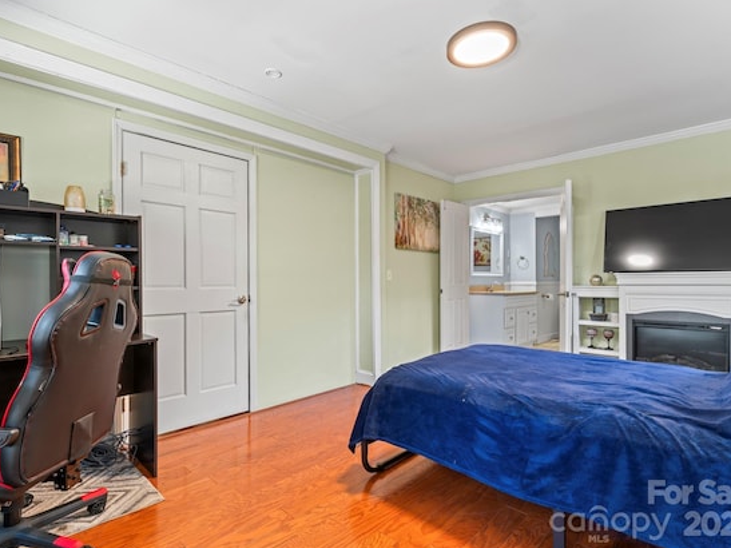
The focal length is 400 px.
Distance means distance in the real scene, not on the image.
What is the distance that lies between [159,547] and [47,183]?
83.7 inches

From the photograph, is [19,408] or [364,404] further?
[364,404]

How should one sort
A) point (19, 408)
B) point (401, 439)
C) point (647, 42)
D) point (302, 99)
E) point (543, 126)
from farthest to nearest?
1. point (543, 126)
2. point (302, 99)
3. point (647, 42)
4. point (401, 439)
5. point (19, 408)

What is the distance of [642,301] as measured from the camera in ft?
12.9

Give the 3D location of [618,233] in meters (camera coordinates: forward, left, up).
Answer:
(4.20, -2.59, 0.42)

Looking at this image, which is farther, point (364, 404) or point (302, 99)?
point (302, 99)

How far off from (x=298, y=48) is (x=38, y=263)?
206 cm

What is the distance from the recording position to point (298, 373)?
3828mm

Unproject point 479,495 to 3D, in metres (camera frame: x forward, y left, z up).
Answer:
(2.13, -0.60, -1.16)

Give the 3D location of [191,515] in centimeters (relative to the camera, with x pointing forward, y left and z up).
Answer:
(193, 84, -116)

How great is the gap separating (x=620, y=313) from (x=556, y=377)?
8.20 ft

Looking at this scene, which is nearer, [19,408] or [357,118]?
[19,408]

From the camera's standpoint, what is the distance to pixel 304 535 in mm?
1782

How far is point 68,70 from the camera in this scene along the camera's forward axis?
7.57ft

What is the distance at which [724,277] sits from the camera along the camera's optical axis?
11.6 ft

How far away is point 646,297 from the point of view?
3.92 meters

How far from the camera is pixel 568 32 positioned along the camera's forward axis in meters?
2.39

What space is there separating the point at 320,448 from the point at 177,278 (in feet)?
5.33

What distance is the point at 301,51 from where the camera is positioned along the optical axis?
8.36ft

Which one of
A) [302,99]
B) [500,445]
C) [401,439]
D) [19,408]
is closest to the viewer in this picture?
[19,408]

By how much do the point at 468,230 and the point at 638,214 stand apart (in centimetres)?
196

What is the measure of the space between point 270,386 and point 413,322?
203 cm

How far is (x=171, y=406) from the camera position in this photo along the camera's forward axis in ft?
9.78
